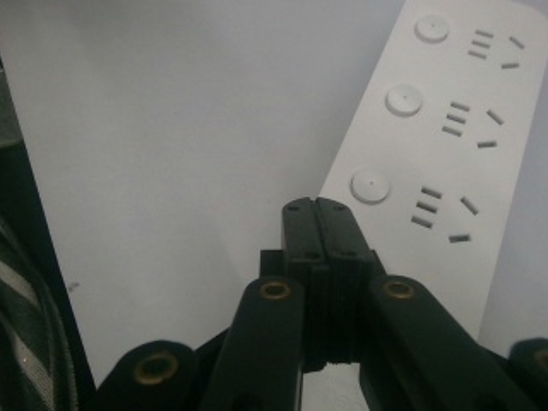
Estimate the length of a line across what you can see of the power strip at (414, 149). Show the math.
True size ≈ 6.8 cm
Edge pixels: (346, 132), (517, 175)
Apparent size = √((517 − 346)² + (175 − 132)²) = 176 px
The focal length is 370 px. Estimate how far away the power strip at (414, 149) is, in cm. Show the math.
Depth = focal length × true size / apparent size = 370 × 6.8 / 176 = 14.3 cm
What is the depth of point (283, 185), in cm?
18.1
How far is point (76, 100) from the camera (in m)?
0.20
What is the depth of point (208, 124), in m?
0.20
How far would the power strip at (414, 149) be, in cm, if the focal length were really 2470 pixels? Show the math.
Depth = focal length × true size / apparent size = 2470 × 6.8 / 176 = 95.4 cm
